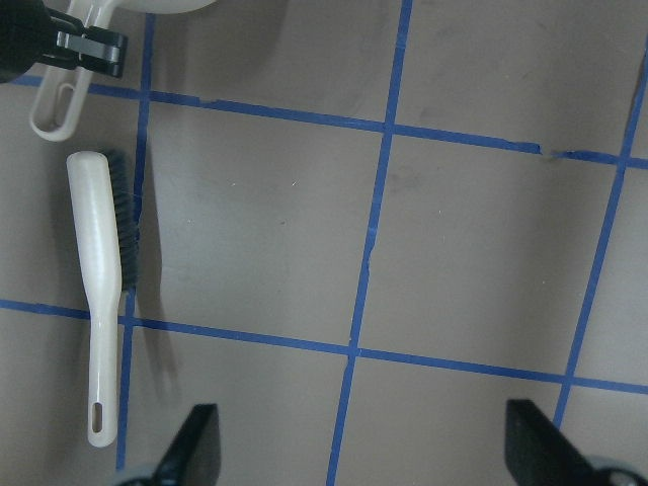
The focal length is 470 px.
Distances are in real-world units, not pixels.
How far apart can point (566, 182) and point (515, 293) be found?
12.4cm

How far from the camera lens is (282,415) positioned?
1.739 feet

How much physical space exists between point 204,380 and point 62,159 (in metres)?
0.278

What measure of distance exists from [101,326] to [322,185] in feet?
0.839

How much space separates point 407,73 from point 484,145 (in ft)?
0.345

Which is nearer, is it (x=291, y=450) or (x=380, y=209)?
(x=380, y=209)

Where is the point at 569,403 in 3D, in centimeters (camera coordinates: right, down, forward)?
(27.2, 17.7, 52.1)

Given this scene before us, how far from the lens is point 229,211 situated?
489mm

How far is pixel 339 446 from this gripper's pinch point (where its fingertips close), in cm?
41.3

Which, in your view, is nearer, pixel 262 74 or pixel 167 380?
pixel 262 74

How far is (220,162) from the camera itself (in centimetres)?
48.0

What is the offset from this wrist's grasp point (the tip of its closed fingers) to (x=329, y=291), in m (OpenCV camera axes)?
(-0.008, -0.008, 0.343)

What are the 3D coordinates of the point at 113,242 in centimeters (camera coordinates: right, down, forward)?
(-19.8, -0.2, 43.9)

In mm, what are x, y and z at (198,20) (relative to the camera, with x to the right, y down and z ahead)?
(-123, -217, 456)

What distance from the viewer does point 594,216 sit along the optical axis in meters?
0.483

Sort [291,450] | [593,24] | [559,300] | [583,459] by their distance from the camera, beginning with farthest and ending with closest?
1. [291,450]
2. [559,300]
3. [593,24]
4. [583,459]

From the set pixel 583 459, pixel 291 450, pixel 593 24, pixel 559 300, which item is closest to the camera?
pixel 583 459

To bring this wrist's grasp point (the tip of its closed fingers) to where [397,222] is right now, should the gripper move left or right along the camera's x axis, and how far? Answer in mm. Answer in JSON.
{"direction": "right", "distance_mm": 63}

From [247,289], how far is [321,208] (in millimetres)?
118

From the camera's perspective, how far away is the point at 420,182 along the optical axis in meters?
0.481

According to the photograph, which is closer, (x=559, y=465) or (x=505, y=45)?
(x=559, y=465)

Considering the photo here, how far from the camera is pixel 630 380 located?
20.27 inches

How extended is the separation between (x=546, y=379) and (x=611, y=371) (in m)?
0.071

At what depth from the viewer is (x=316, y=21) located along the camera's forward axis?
454mm

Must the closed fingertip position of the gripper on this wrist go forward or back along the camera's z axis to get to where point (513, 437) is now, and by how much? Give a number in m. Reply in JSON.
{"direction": "back", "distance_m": 0.021}

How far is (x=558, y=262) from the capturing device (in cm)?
49.3

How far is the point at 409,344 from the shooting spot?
513 millimetres
